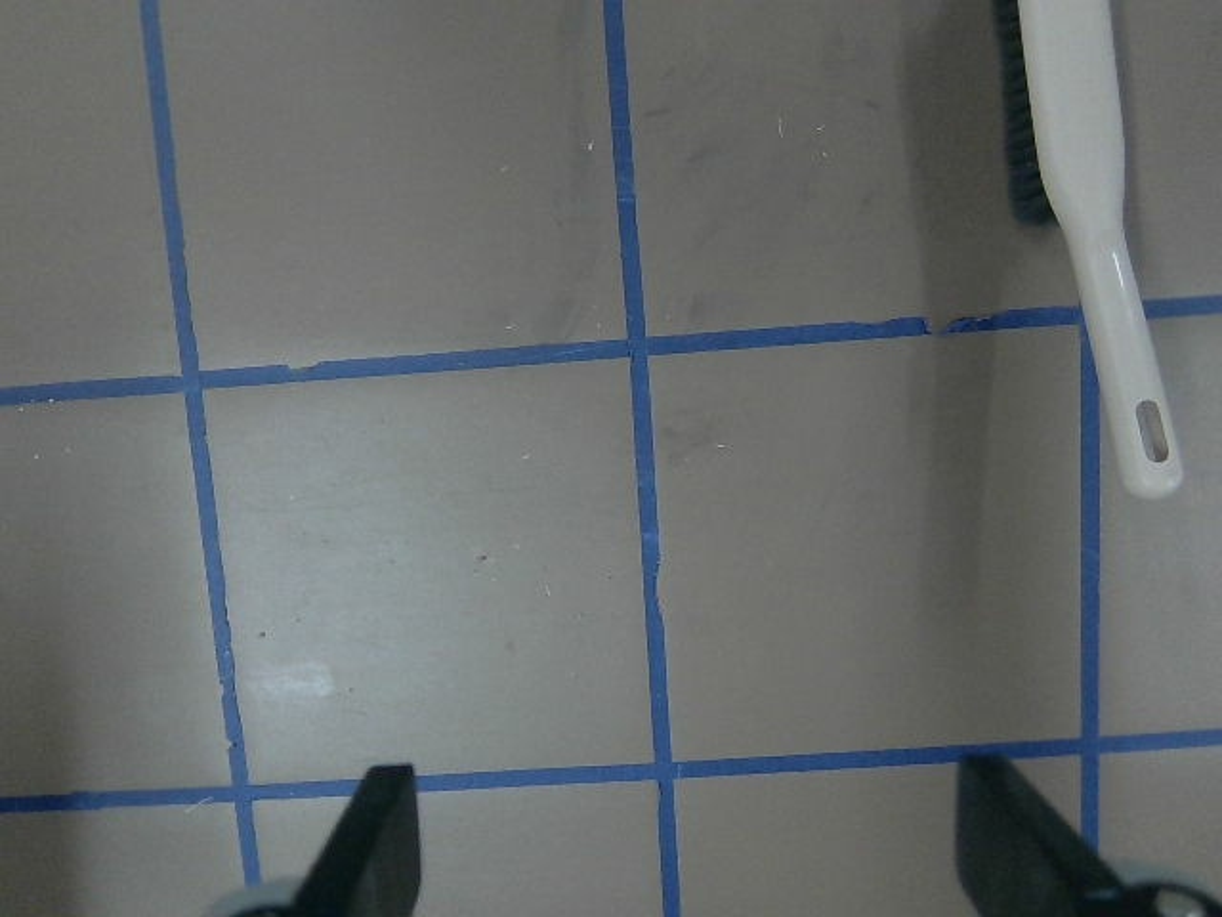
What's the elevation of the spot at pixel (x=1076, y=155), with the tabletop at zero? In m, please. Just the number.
0.054
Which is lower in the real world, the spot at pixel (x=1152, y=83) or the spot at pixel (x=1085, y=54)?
spot at pixel (x=1152, y=83)
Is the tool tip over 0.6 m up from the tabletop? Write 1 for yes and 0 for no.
0.
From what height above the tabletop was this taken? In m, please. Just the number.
0.478
